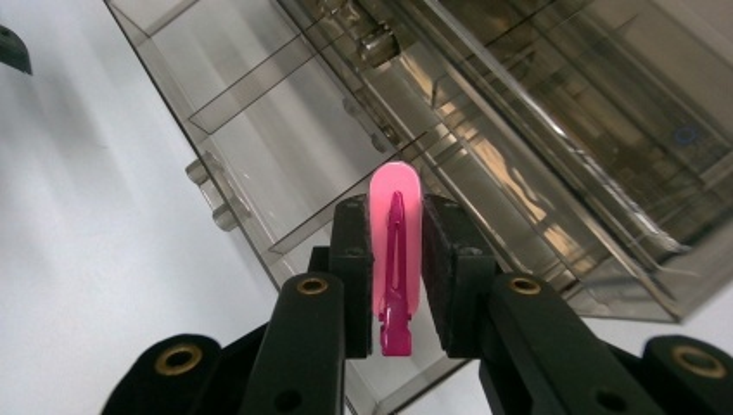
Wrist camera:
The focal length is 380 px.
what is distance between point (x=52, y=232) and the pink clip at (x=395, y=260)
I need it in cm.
21.8 cm.

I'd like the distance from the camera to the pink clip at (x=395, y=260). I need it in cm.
9.7 cm.

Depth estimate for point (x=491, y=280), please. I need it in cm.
7.5 cm.

